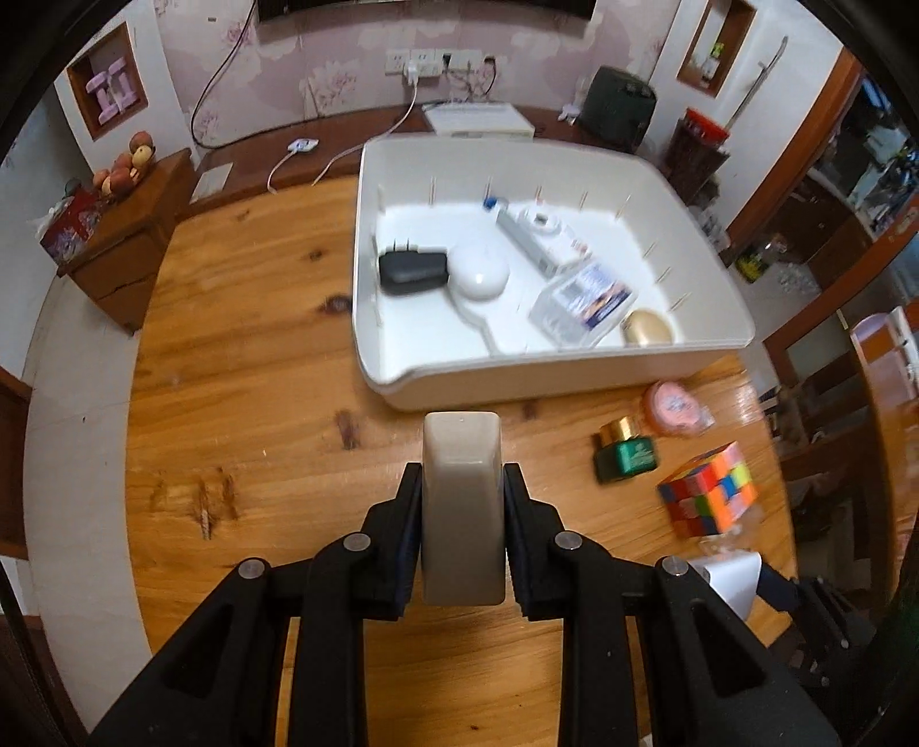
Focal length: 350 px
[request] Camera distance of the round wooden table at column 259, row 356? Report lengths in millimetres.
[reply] It's roughly 257 mm from the lens.
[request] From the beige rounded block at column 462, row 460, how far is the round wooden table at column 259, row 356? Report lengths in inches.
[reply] It's about 9 in.
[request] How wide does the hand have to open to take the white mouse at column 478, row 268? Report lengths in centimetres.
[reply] About 5 cm.
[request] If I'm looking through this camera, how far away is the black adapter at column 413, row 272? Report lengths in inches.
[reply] Close to 11 in.
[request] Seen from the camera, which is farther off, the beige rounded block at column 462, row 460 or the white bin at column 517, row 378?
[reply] The farther one is the white bin.
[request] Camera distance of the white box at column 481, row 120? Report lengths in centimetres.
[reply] Estimated at 87 cm.
